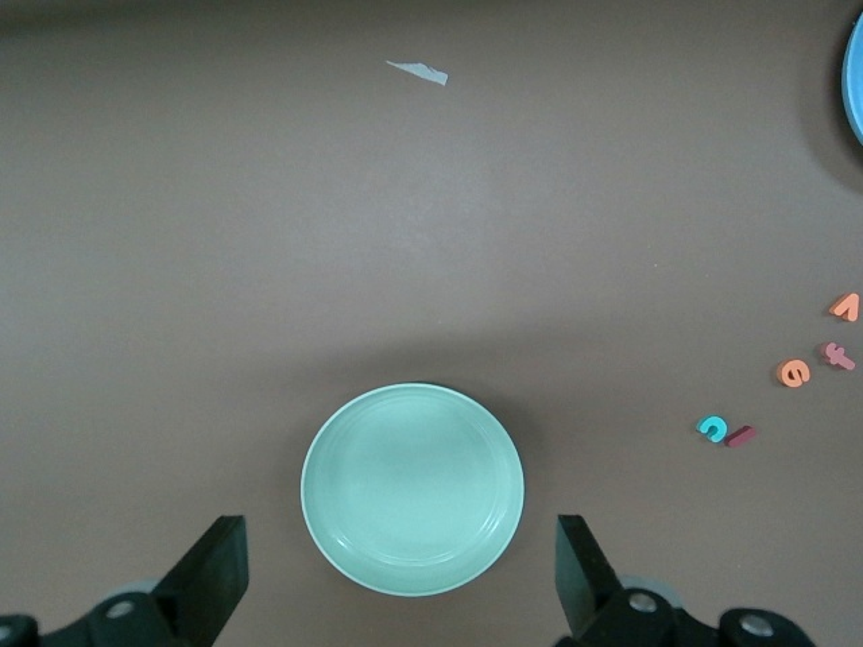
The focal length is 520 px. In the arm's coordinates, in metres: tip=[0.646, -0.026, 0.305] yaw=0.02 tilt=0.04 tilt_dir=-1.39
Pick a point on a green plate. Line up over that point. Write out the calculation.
Green plate: at (411, 492)
Going straight down, the gripper lands at: (422, 352)
Offset right in the picture ≈ -0.012 m
Offset up in the picture ≈ -0.130 m
Picture right, in the arm's axes = (cos(yaw), sin(yaw)) = (cos(0.02), sin(0.02)) = (1.000, 0.020)
Picture up, in the arm's axes = (-sin(yaw), cos(yaw)) = (-0.020, 1.000)
Move = offset right · picture right + offset up · picture up = -0.012 · (1.000, 0.020) + (-0.130) · (-0.020, 1.000) = (-0.009, -0.130) m
Target = tip + move = (0.646, -0.026) + (-0.009, -0.130) = (0.637, -0.156) m
Distance to move = √((-0.009)² + (-0.130)²) = 0.130 m
Already lined up (within 0.02 m)? 0.130 ≥ 0.02, so no
